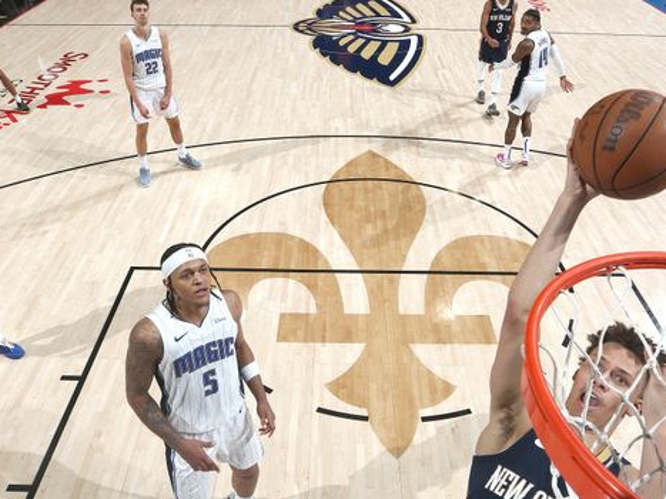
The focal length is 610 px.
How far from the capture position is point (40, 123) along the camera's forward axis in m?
8.36

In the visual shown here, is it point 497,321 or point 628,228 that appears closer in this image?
point 497,321

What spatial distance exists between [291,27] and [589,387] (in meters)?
11.3

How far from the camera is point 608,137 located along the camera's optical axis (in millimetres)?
2011

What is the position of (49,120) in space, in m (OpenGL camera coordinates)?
(-3.76, 1.70, -8.45)

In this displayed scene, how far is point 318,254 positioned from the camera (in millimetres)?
5788

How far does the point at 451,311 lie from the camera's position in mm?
5066

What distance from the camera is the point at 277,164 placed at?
732cm

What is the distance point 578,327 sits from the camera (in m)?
4.74

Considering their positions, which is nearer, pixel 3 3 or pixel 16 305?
pixel 16 305

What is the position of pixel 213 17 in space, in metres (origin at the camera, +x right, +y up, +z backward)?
(-2.41, 4.69, -12.85)

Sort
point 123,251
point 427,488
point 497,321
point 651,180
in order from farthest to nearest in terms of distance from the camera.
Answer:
point 123,251 → point 497,321 → point 427,488 → point 651,180

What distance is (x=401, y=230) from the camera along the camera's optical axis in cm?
612

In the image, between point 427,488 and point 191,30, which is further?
point 191,30

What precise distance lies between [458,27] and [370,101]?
14.7 feet

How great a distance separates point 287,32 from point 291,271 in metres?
7.84

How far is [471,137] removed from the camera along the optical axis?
799 centimetres

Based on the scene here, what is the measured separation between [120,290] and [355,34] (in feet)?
26.9

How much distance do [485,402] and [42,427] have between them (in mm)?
3039

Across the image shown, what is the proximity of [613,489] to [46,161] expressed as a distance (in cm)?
746

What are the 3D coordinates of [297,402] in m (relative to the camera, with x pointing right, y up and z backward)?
(-0.25, -1.10, -4.28)

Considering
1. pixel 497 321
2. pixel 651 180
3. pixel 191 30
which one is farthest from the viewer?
pixel 191 30

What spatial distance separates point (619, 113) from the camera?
215cm
